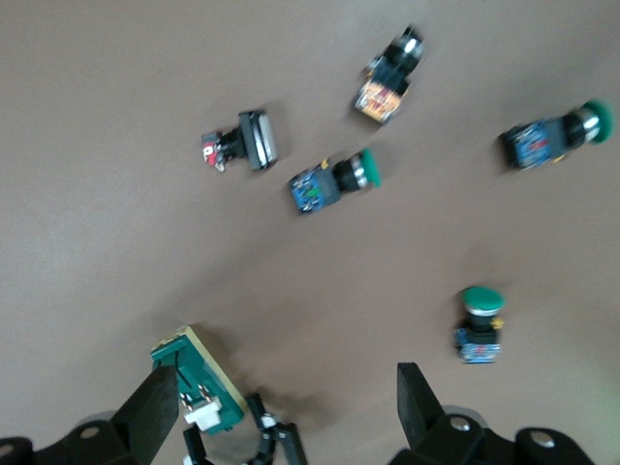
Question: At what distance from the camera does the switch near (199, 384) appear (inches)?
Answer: approx. 15.0 inches

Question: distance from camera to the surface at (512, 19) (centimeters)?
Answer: approx. 31.6 centimeters

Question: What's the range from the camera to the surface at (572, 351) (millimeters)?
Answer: approx. 417 millimeters

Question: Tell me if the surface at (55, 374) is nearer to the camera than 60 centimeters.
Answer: yes

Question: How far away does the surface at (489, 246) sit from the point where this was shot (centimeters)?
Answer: approx. 37.9 centimeters

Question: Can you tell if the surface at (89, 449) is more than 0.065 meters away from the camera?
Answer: yes

